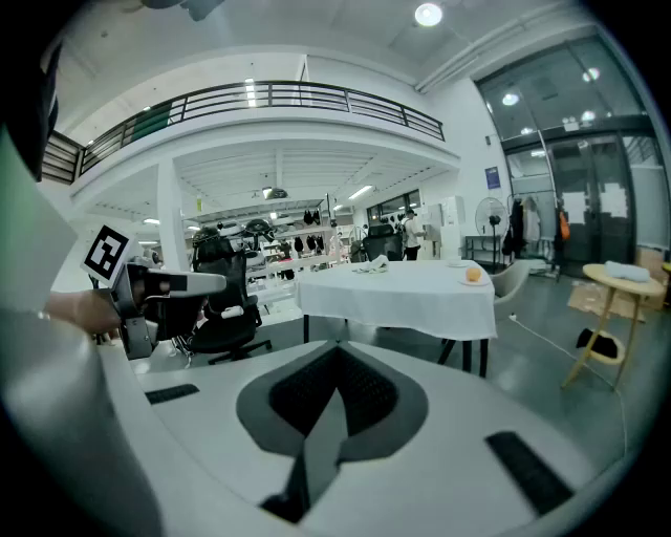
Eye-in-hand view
farther from viewpoint the point at [317, 324] vs the point at [426, 215] ... the point at [426, 215]
farther from lens, the point at [387, 207] or the point at [363, 242] ... the point at [387, 207]
Euclidean distance the point at [426, 215] to the point at [387, 207] ... 2.03 meters
deeper of the point at [233, 271] and the point at [254, 280] ... the point at [254, 280]
depth to the point at [332, 212] ... 1.97 meters
